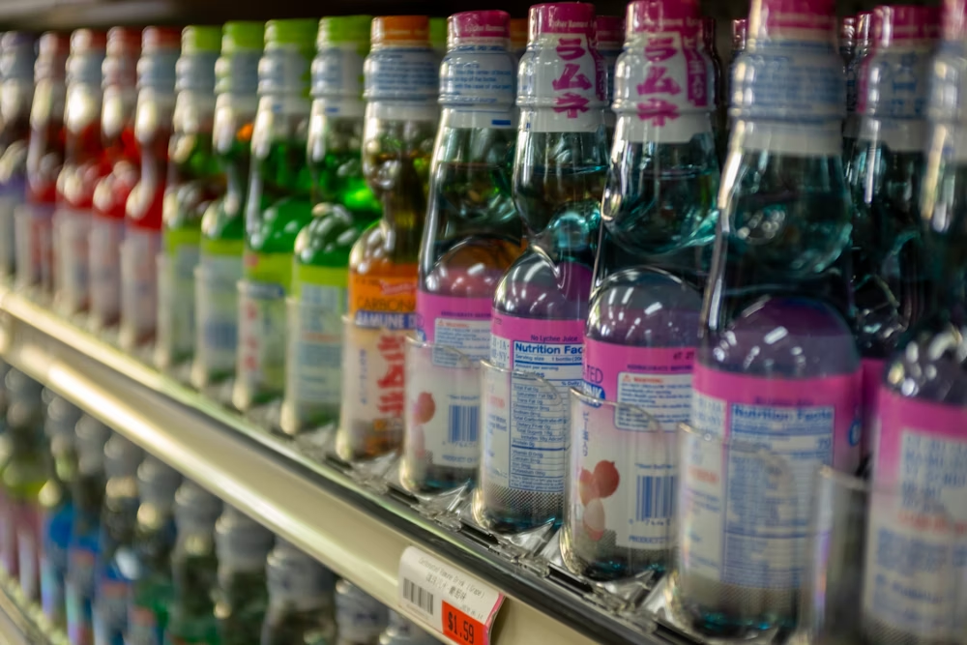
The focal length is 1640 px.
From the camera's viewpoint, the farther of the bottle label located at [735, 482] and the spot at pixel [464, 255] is the spot at pixel [464, 255].
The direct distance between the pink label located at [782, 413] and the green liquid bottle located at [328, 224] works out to 34 centimeters.
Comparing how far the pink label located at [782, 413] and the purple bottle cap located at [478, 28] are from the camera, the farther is the purple bottle cap.
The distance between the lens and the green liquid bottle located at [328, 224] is 84 centimeters.
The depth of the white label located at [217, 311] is 94 centimeters.
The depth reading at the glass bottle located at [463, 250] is 73 centimeters.
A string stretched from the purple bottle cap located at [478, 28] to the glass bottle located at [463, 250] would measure 10 centimeters.
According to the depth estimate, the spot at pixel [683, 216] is 63 centimeters from the camera.
